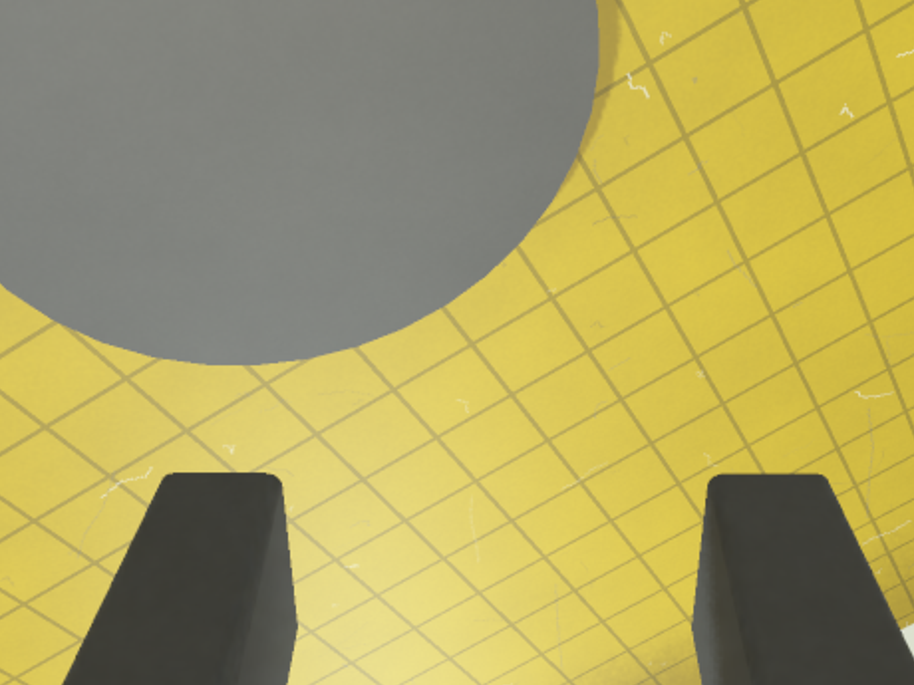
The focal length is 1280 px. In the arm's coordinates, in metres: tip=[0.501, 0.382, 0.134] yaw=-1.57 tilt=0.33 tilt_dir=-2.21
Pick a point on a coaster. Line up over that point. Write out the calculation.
Coaster: at (245, 76)
Where the gripper would land: (331, 90)
Offset right in the picture ≈ -0.010 m
Offset up in the picture ≈ 0.003 m
Picture right, in the arm's axes = (cos(yaw), sin(yaw)) = (cos(-1.57), sin(-1.57)) = (0.001, -1.000)
Picture up, in the arm's axes = (-sin(yaw), cos(yaw)) = (1.000, 0.001)
Move = offset right · picture right + offset up · picture up = -0.010 · (0.001, -1.000) + 0.003 · (1.000, 0.001) = (0.003, 0.010) m
Target = tip + move = (0.501, 0.382) + (0.003, 0.010) = (0.504, 0.392) m
Distance to move = √(0.003² + 0.010²) = 0.010 m
Lined up before the move (within 0.02 m)? 0.010 < 0.02, so yes
